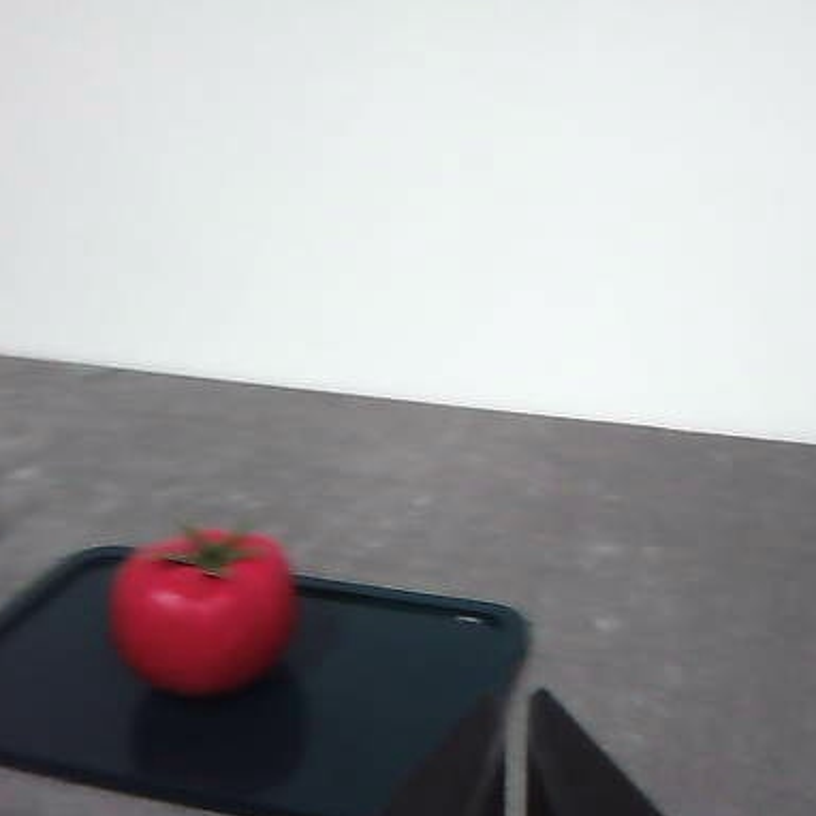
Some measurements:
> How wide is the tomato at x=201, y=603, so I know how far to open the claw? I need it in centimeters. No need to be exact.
8 cm.
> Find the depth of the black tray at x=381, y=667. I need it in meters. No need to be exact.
0.47 m.
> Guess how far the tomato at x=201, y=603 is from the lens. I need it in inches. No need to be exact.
16 in.
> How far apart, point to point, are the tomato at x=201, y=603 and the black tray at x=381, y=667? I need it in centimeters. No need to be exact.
10 cm.
